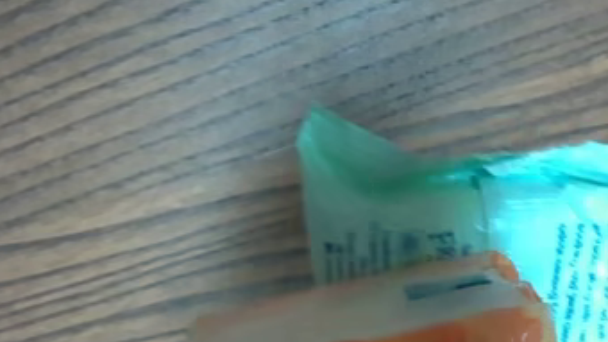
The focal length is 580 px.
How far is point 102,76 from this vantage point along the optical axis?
20.1 cm

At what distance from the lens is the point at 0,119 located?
0.204 metres

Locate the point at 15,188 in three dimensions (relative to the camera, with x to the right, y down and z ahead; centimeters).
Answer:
(-9.6, 0.6, 20.6)

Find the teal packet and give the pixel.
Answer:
[603,283]

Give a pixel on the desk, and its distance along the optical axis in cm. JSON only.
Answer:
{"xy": [65, 102], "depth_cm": 20.3}

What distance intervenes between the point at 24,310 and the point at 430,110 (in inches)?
6.15

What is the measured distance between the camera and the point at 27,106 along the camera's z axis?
0.203 m

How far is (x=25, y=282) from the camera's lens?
0.209 m

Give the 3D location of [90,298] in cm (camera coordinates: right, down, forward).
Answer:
(-7.3, 4.4, 20.8)

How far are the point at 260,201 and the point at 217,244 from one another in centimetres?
2.1

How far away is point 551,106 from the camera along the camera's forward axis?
0.639 ft

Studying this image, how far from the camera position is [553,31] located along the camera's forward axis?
193mm

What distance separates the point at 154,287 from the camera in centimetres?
20.7

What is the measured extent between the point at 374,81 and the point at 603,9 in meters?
0.082

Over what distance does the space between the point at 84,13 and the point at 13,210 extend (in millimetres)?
70

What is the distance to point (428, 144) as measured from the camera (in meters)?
0.198
